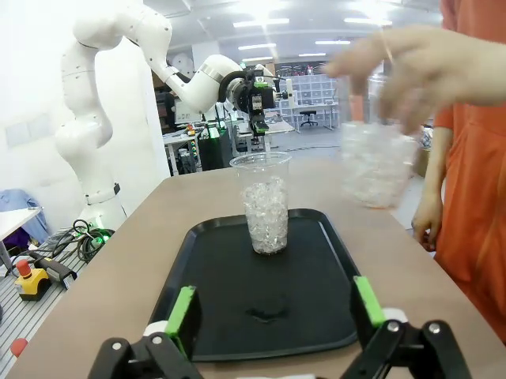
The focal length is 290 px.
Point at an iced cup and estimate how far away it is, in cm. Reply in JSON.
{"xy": [262, 171], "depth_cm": 38.9}
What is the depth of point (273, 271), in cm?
38.3
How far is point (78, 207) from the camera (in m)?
2.074
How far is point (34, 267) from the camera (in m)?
0.653
